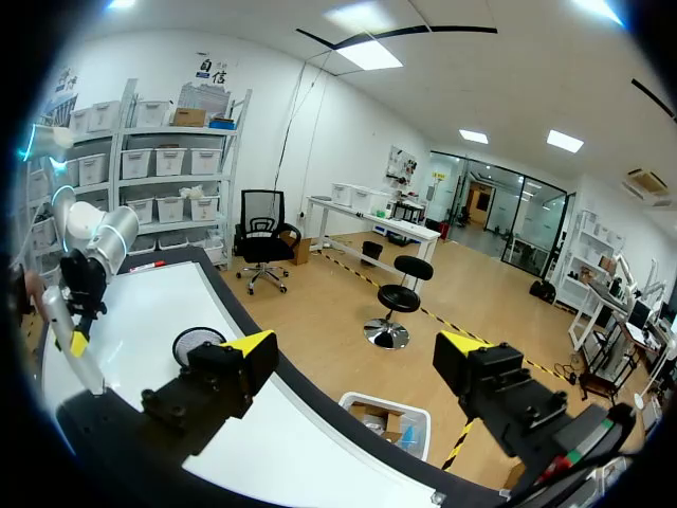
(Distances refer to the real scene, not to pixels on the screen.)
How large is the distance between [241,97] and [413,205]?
3.250 metres

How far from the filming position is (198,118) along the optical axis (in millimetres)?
1334

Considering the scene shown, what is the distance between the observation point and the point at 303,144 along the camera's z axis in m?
2.689

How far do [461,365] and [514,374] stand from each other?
0.024 meters

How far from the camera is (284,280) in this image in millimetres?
2151

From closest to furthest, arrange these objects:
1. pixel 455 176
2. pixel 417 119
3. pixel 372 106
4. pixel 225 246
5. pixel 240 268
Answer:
pixel 225 246 → pixel 240 268 → pixel 372 106 → pixel 417 119 → pixel 455 176

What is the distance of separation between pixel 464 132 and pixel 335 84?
2986 millimetres

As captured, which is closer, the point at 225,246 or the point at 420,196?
the point at 225,246

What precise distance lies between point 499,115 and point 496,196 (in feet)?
9.258

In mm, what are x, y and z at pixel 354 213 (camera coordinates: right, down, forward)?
(32, -421, 2259)

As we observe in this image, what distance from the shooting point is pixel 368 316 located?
1898mm

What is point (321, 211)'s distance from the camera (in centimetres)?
328.6

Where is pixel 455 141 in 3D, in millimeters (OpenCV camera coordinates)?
(2658, -2900, 4750)

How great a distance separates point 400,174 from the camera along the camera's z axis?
472.2 cm

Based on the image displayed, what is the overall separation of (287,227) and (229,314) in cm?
162.4

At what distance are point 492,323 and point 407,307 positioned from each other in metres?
1.414

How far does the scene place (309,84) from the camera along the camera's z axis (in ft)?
7.709

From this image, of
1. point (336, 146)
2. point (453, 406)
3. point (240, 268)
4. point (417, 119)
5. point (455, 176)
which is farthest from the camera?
point (455, 176)

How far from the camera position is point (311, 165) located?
9.607ft

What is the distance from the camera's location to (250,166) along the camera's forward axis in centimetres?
226.3

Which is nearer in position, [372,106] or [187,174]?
[187,174]

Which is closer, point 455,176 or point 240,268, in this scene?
point 240,268

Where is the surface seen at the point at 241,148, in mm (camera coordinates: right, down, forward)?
(-1241, -1191, 2091)
